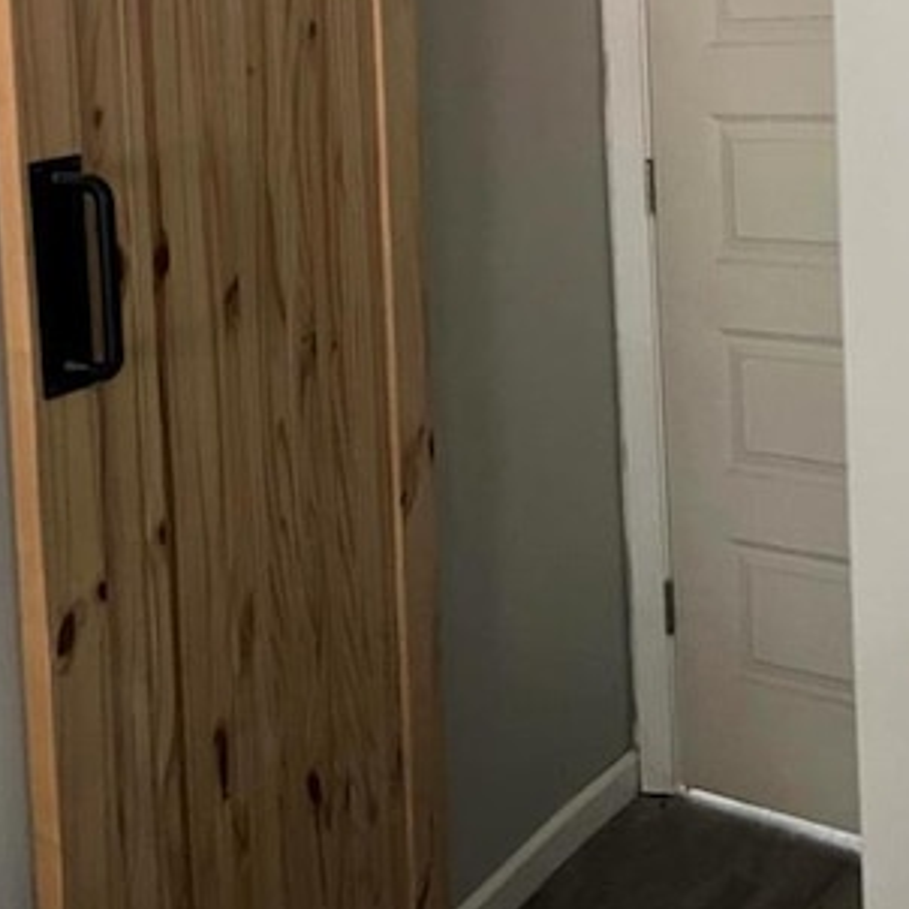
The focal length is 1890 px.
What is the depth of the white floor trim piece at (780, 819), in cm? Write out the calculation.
Edge pixels: (679, 791), (860, 847)
True size ≈ 33.2 cm
Size in pixels = √((860 - 679)² + (847 - 791)²) = 189 px
Depth = focal length × true size / size in pixels = 1890 × 33.2 / 189 = 332.0 cm
